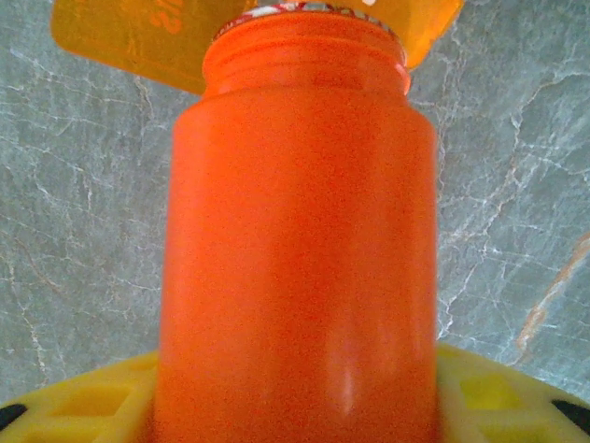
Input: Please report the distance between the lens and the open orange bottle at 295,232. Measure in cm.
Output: 6.0 centimetres.
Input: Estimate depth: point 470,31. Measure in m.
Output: 0.103 metres.
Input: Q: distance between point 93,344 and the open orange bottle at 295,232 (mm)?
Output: 161 millimetres.
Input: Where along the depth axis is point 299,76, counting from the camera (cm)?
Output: 6.5 centimetres.
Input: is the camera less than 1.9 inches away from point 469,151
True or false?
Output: False.
